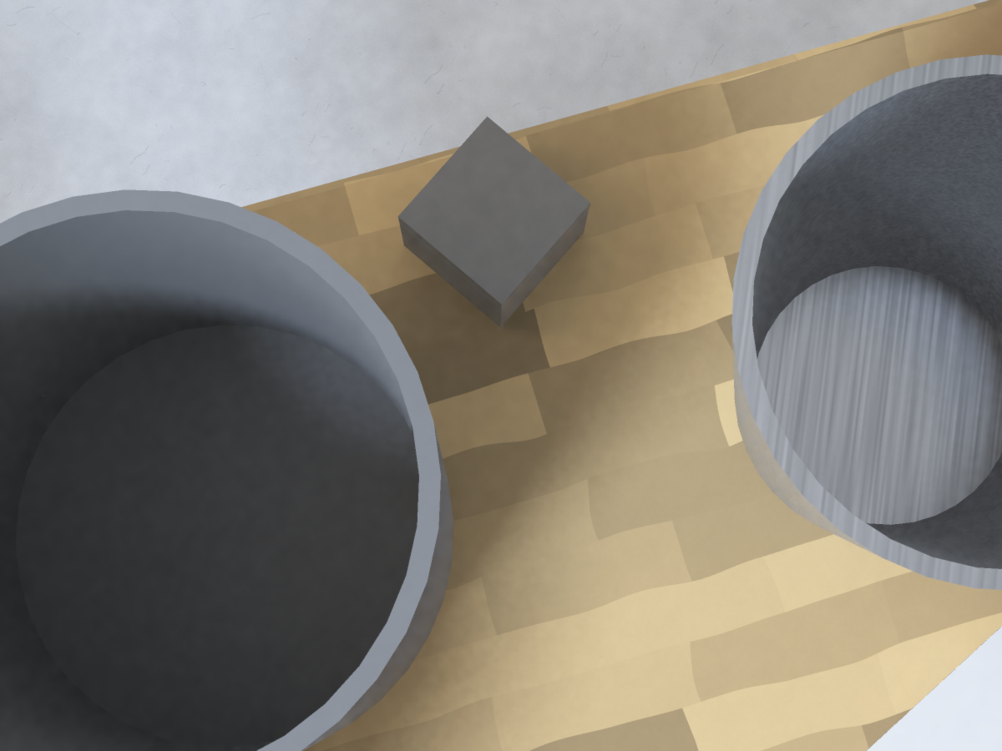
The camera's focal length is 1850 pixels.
Input: How far does the spot at pixel column 447, row 317 lie from the point of view of this shot? [centimetres]
Output: 35.9 cm
Input: Could you estimate how much farther the spot at pixel column 435, row 138 is from the camera than the spot at pixel column 268, row 563? [centimetres]
Output: 73.1 cm
Input: I want to know how far the spot at pixel column 557, row 614 is from the cube @ column 493, row 221. [centimetres]
Output: 7.6 cm
Input: What's the depth of the cube @ column 493, row 221 in this frame? [centimetres]
Output: 33.6 cm
Input: The spot at pixel column 313, row 657: less than 60 cm from camera? (yes/no)
Output: Yes
